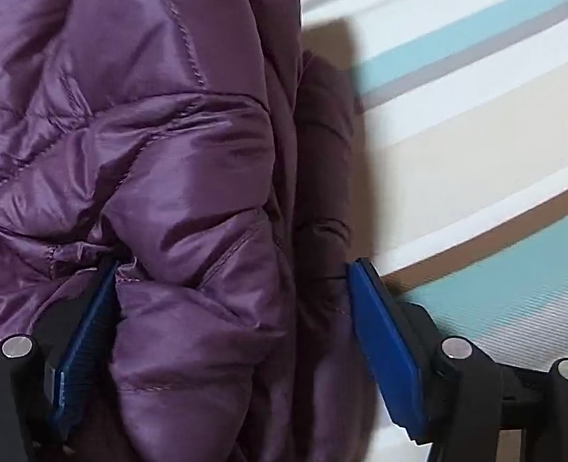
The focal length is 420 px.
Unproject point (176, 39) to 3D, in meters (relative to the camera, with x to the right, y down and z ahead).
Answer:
(-0.026, -0.047, 0.094)

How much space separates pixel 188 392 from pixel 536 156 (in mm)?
134

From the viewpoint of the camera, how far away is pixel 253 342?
0.300 ft

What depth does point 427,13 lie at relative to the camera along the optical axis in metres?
0.17

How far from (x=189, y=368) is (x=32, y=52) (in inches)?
4.46

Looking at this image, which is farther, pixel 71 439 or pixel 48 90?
pixel 48 90

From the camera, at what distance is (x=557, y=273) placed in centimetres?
11.6

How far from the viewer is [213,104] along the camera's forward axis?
0.10 m

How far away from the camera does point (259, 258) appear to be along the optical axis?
95 millimetres

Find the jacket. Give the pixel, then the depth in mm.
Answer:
(74, 115), 108 mm

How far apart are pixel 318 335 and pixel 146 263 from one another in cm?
5.2

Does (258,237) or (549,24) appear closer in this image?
(258,237)

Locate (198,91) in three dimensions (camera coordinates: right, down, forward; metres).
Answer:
(-0.020, -0.033, 0.095)

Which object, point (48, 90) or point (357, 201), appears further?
point (357, 201)

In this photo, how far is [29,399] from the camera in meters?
0.07

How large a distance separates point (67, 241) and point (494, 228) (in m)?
0.13

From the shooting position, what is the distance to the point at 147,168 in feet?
0.32

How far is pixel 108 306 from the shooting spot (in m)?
0.09
